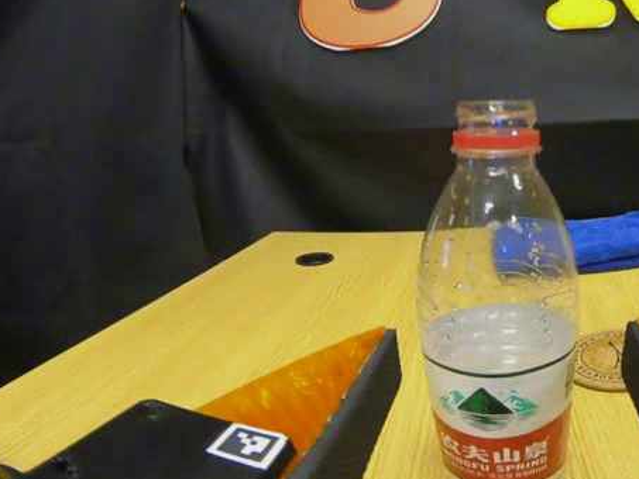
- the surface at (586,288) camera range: 392 millimetres
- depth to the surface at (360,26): 652 millimetres
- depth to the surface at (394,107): 657 millimetres
